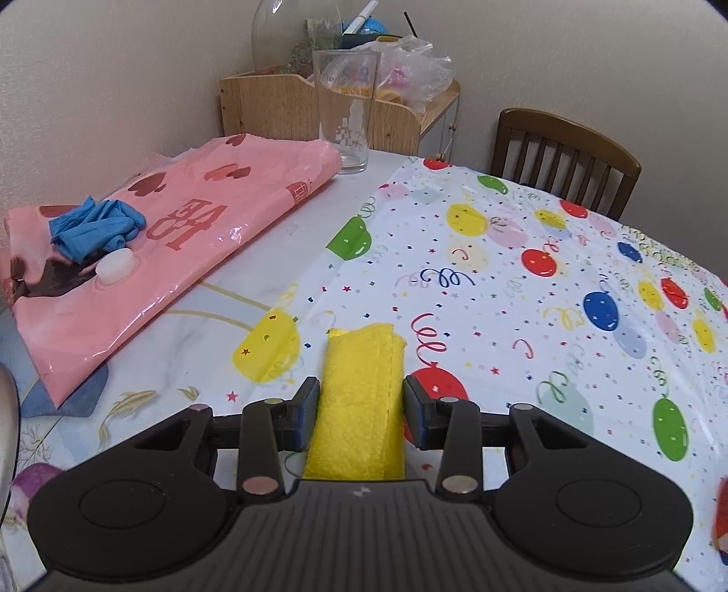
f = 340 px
Pixel <386, 78> vs the yellow cloth at <360, 387>: is the first one nearer the camera? Nope.
Can you tell how far pixel <270, 503> is from the camera? Tell me briefly. That's 5.4 centimeters.
So how far away from us is pixel <548, 261> in this picture? Tell me briefly. Its depth is about 26.6 centimeters.
Where along the depth axis is pixel <132, 312>, counting from the camera? Tell me briefly. Estimated at 19.1 centimeters.
How far does pixel <270, 503> sit from the yellow cloth at <360, 387>? Tell me briefly. Estimated: 7.9 centimeters.
